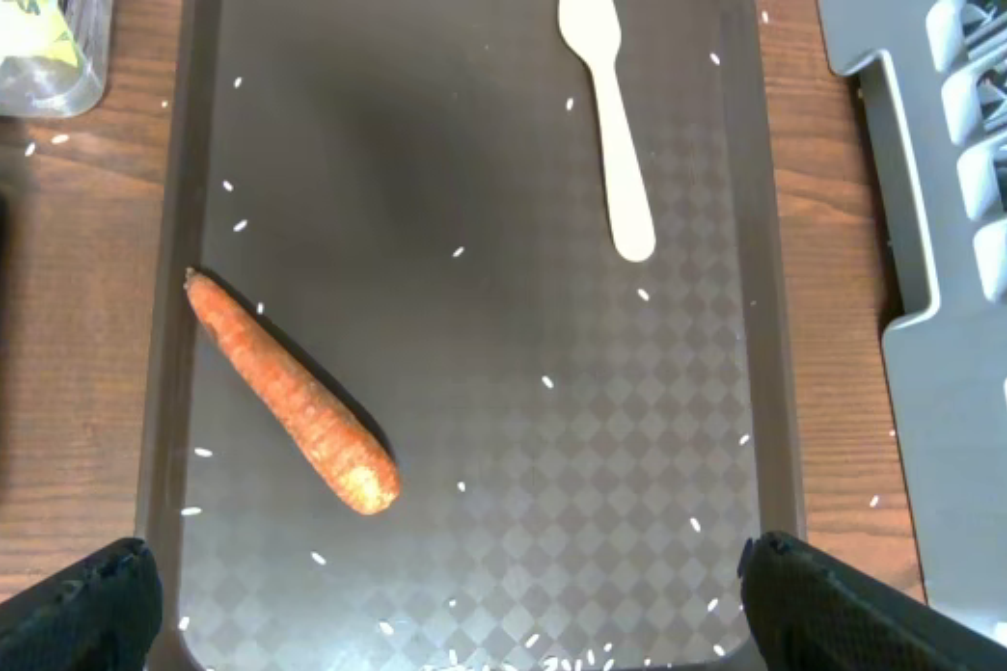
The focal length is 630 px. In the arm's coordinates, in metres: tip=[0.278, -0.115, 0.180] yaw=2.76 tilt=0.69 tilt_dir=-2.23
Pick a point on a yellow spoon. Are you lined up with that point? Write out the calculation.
Yellow spoon: pixel (614, 116)
Spot straight below the gripper: (355, 510)
Gap right in the picture ≈ 0.128 m
Gap up in the picture ≈ 0.198 m
Picture right, in the arm's axes = (cos(yaw), sin(yaw)) = (cos(2.76), sin(2.76)) = (-0.928, 0.372)
Picture up, in the arm's axes = (-sin(yaw), cos(yaw)) = (-0.372, -0.928)
Move = gap right × picture right + gap up × picture up = 0.128 × (-0.928, 0.372) + 0.198 × (-0.372, -0.928) = (-0.192, -0.136) m
New position = tip + move = (0.278, -0.115) + (-0.192, -0.136) = (0.086, -0.251) m
Distance to move = √((-0.192)² + (-0.136)²) = 0.235 m
Lined up (within 0.02 m)? 0.235 ≥ 0.02, so no
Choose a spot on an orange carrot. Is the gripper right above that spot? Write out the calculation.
Orange carrot: pixel (294, 392)
Spot straight below the gripper: (355, 510)
Gap right in the picture ≈ -0.026 m
Gap up in the picture ≈ 0.047 m
Picture right, in the arm's axes = (cos(yaw), sin(yaw)) = (cos(2.76), sin(2.76)) = (-0.928, 0.372)
Picture up, in the arm's axes = (-sin(yaw), cos(yaw)) = (-0.372, -0.928)
Move = gap right × picture right + gap up × picture up = -0.026 × (-0.928, 0.372) + 0.047 × (-0.372, -0.928) = (0.007, -0.053) m
New position = tip + move = (0.278, -0.115) + (0.007, -0.053) = (0.285, -0.168) m
Distance to move = √(0.007² + (-0.053)²) = 0.053 m
Lined up (within 0.02 m)? 0.053 ≥ 0.02, so no
